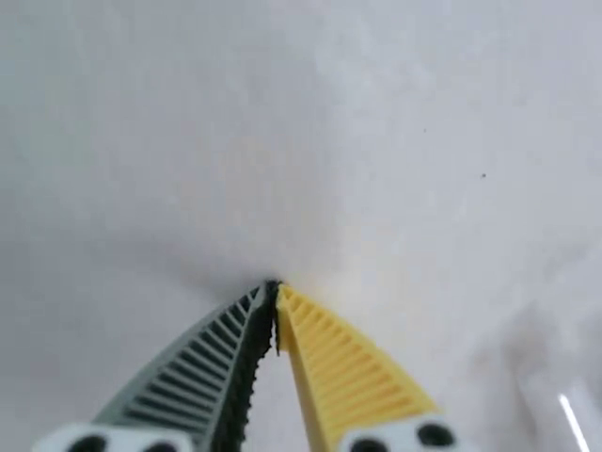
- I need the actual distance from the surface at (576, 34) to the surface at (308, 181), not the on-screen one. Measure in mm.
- It's about 74 mm.
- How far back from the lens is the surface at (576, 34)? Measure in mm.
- Roughly 99 mm.
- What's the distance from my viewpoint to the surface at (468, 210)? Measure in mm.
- 121 mm from the camera.
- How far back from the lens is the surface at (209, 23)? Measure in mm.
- Close to 105 mm.
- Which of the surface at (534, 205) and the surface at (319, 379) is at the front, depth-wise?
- The surface at (319, 379) is closer.
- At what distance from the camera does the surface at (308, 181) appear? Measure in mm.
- It's 121 mm away.
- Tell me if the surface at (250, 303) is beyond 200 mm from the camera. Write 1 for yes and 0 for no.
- 0
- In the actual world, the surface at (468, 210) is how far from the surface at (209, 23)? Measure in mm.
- Roughly 85 mm.
